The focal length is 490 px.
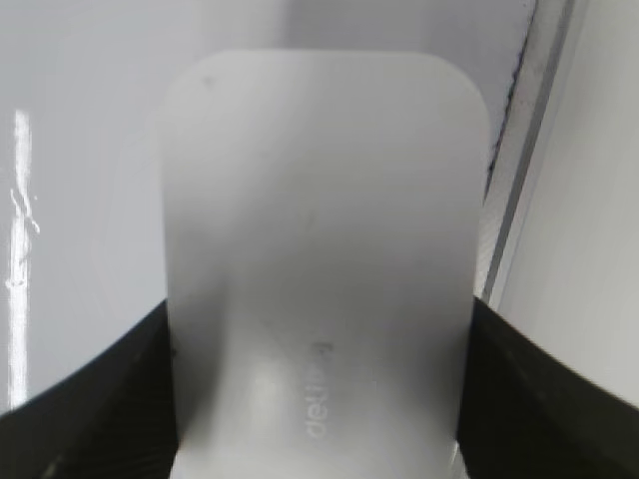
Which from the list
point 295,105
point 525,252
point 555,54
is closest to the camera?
point 295,105

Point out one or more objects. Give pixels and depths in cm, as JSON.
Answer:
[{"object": "eraser", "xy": [319, 230], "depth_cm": 9.5}]

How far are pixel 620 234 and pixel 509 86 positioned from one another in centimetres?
8.2

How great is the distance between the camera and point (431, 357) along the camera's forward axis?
0.10 m

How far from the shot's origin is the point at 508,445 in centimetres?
8.3

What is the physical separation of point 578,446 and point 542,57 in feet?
0.56

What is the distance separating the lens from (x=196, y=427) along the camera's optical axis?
104mm

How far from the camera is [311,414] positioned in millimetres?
104

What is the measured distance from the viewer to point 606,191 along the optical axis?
208mm

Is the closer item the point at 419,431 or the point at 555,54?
the point at 419,431

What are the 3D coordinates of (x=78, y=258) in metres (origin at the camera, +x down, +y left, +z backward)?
(0.017, 0.111, -0.224)

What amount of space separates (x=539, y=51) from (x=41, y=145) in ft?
0.69

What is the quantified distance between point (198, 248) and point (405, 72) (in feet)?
0.17

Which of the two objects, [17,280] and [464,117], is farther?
[17,280]

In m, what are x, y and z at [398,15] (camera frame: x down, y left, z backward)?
(-0.080, -0.030, -0.192)

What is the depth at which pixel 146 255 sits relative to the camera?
0.730 feet

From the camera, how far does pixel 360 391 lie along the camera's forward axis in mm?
103

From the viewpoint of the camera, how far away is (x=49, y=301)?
0.23m
